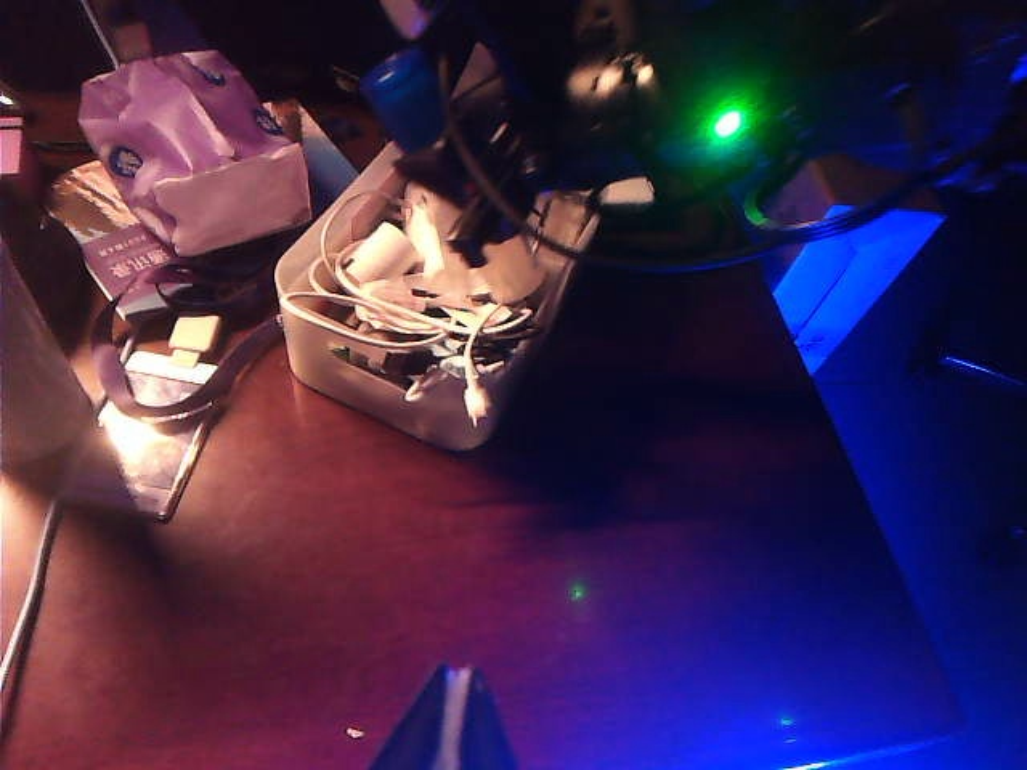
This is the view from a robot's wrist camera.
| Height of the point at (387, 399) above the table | 31 mm |
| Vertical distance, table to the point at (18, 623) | 0 mm |
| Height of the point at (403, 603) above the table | 0 mm |
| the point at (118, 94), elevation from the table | 79 mm |
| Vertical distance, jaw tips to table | 320 mm |
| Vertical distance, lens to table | 420 mm |
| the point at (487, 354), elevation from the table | 87 mm |
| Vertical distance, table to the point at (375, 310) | 71 mm |
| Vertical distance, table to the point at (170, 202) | 75 mm |
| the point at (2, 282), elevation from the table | 130 mm |
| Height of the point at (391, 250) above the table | 69 mm |
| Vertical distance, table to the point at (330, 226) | 80 mm |
